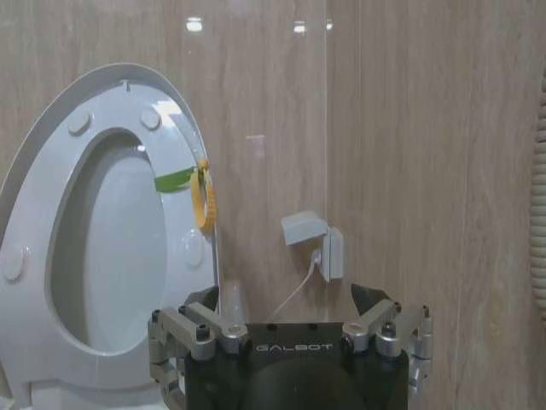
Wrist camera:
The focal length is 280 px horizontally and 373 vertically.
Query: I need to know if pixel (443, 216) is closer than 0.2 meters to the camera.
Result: no
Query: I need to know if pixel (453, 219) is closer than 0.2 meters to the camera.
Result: no
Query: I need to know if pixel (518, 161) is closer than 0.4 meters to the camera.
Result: yes
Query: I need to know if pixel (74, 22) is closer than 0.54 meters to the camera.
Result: no
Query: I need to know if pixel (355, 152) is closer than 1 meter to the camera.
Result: yes
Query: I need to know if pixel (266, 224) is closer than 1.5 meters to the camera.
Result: yes
